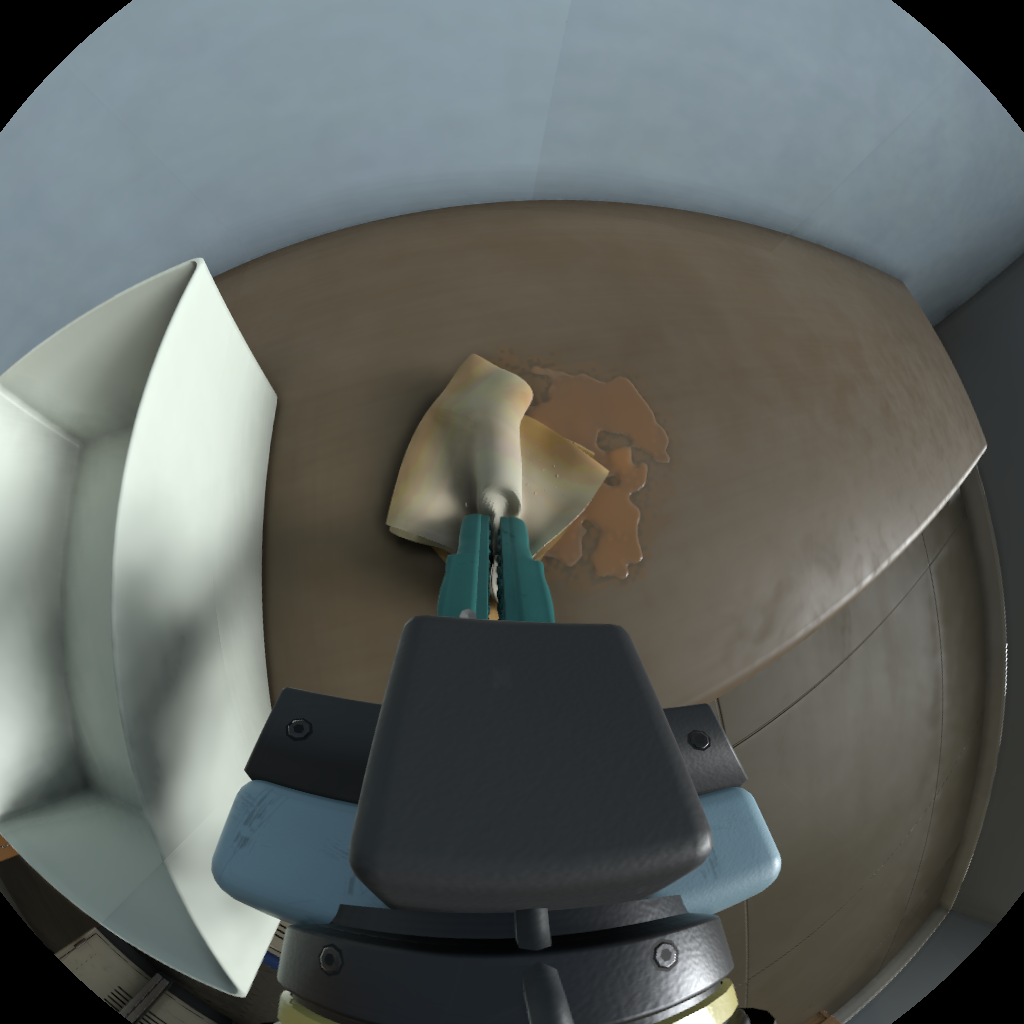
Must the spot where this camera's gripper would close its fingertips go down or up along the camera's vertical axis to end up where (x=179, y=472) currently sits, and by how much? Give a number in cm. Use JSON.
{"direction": "up", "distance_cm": 2.2}

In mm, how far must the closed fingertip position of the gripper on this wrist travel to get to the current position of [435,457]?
43

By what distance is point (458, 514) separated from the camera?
17.1cm

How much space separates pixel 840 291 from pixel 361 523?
0.56 metres

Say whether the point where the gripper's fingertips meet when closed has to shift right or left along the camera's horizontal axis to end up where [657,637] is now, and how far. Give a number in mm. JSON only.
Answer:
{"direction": "right", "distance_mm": 79}

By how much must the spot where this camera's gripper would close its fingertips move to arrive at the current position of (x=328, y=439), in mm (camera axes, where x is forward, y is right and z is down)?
(10, -85, -46)

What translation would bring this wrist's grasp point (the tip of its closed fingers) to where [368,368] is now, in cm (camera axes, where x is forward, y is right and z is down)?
(2.3, -7.0, -8.8)

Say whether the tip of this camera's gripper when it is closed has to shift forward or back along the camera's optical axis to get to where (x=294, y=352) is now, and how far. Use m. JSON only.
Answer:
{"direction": "forward", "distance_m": 0.021}

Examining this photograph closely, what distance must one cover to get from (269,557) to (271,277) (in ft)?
0.67

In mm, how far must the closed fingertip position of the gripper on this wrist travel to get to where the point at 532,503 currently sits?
24

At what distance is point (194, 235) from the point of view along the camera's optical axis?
0.16 m

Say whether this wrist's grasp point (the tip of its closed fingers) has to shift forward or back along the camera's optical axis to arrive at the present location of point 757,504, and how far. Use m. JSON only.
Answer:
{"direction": "forward", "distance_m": 0.027}

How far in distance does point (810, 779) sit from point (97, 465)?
1001mm

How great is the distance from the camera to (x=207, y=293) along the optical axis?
0.10m

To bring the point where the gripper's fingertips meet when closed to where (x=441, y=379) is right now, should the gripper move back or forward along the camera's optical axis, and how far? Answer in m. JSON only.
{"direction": "forward", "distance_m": 0.025}

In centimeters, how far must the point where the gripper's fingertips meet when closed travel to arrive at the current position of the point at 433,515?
2.7

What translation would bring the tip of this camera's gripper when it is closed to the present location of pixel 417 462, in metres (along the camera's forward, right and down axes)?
(0.001, -0.035, -0.032)

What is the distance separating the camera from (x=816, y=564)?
191 mm

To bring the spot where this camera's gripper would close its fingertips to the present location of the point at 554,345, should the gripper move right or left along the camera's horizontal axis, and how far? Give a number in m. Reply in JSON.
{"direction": "right", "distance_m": 0.033}

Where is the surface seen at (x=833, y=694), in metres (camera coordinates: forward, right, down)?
(0.459, 0.573, 0.325)
